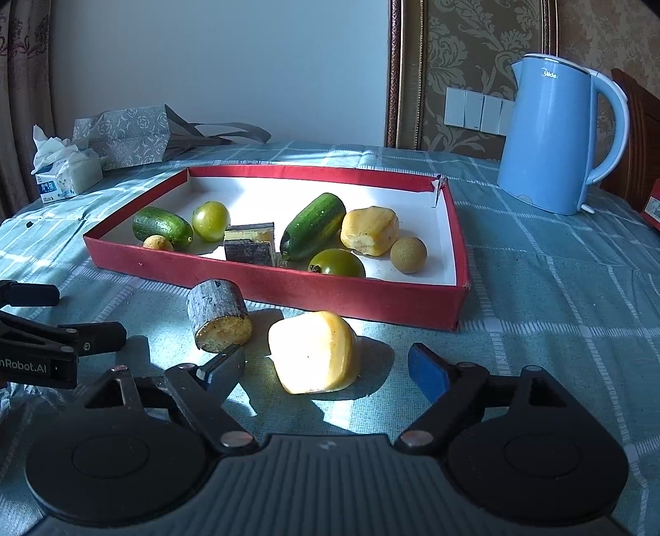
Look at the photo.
(1) between the blue kettle at <553, 140> and the spot at <345, 25> which is further from camera
Solution: As for the blue kettle at <553, 140> and the spot at <345, 25>, the farther away is the spot at <345, 25>.
(2) How far away from the viewer does the spot at <370, 303> sit? A rough figure will do.
Solution: In this image, the depth of the spot at <370, 303> is roughly 0.18m.
(3) Report the depth value at the grey-barked cut chunk at <216, 315>. A rough figure will do.
Solution: The picture puts the grey-barked cut chunk at <216, 315> at a depth of 0.15m.
(4) Next, the distance between the red tray at <288, 289> and the grey-barked cut chunk at <216, 315>. A rough figure will do.
Solution: The distance from the red tray at <288, 289> to the grey-barked cut chunk at <216, 315> is 0.05m.
